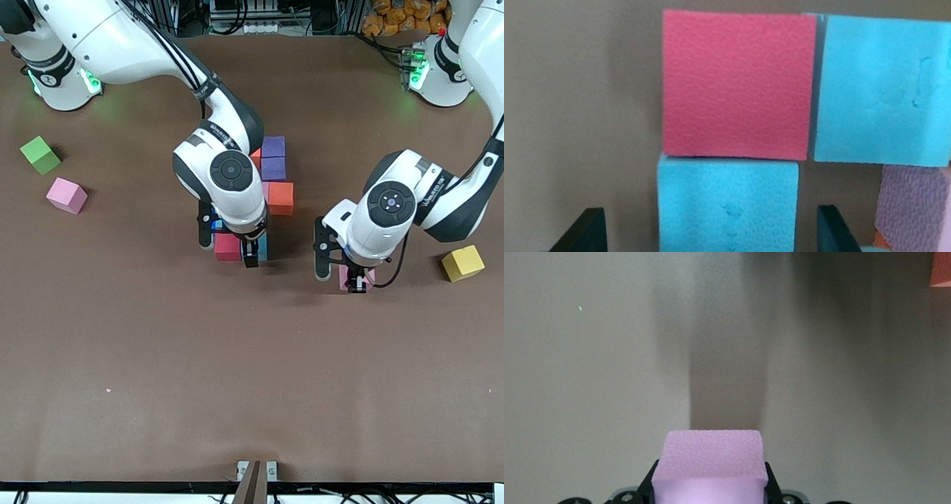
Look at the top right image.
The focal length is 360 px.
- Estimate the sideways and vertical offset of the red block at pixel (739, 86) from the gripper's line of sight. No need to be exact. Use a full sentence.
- In the wrist camera view, aligning the jaws with the red block at pixel (739, 86) takes a move of 1 cm right and 6 cm up.
